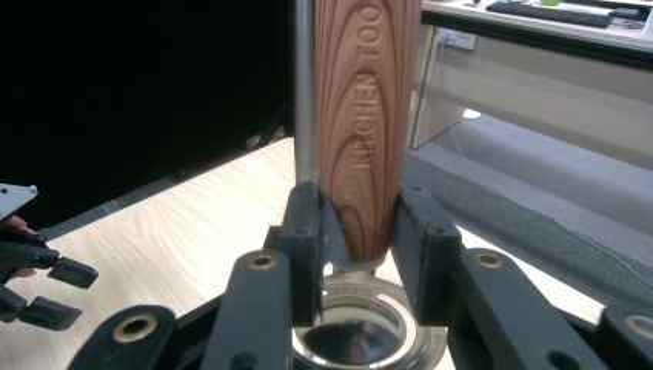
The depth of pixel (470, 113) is 81.0 in.
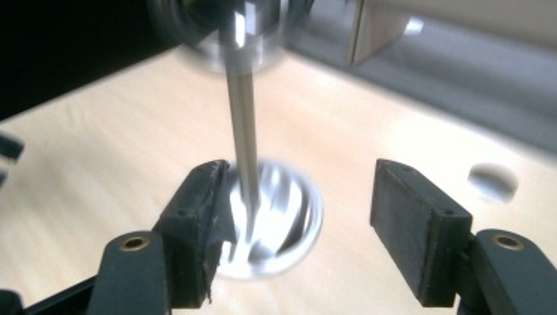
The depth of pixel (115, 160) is 15.3 in.
